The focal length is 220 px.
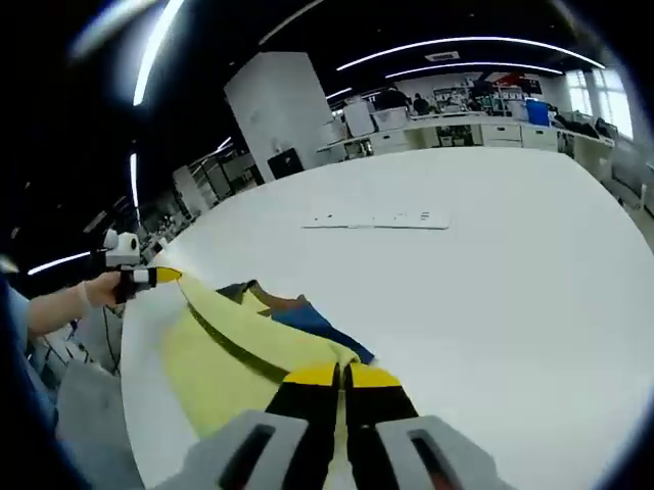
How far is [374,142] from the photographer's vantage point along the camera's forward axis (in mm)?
1975

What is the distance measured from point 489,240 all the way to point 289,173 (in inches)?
104.53

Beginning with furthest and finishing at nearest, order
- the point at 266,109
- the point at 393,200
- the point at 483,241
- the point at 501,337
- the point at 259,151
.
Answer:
1. the point at 259,151
2. the point at 266,109
3. the point at 393,200
4. the point at 483,241
5. the point at 501,337

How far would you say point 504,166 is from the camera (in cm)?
38.6

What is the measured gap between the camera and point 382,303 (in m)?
0.22

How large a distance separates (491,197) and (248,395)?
44.4cm

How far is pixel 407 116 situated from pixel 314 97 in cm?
152.0

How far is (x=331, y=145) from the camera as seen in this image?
2.27m

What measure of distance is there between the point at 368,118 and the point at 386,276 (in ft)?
7.38

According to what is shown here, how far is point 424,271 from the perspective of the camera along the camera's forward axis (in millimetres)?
233

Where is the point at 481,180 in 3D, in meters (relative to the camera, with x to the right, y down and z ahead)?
(0.308, -0.176, 0.367)

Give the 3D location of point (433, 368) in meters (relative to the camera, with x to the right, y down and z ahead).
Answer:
(0.075, 0.084, 0.143)

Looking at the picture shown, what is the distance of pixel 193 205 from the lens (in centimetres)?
451.5

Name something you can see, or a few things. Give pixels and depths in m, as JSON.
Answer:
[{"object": "white table", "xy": [491, 266], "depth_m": 0.197}]

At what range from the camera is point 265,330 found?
16.4cm

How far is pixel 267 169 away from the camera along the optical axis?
9.469ft

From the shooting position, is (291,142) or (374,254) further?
(291,142)

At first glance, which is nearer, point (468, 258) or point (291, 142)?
point (468, 258)
